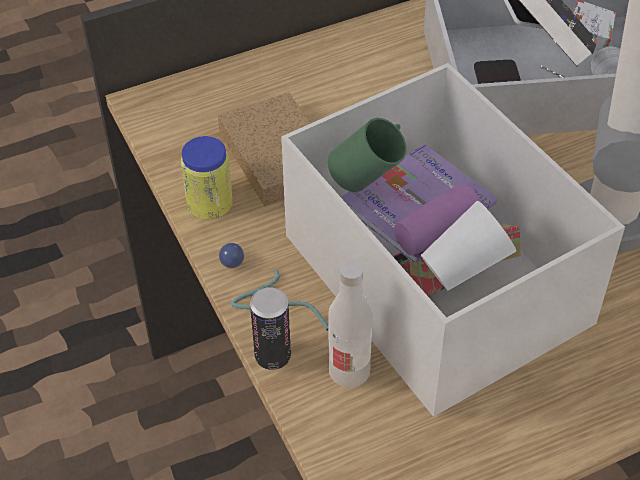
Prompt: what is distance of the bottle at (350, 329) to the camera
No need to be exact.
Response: 1.5 m

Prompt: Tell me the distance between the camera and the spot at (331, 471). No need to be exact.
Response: 1.5 m

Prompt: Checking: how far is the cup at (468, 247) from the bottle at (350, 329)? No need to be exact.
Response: 0.2 m

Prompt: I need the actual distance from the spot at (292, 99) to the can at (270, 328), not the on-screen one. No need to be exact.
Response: 0.5 m

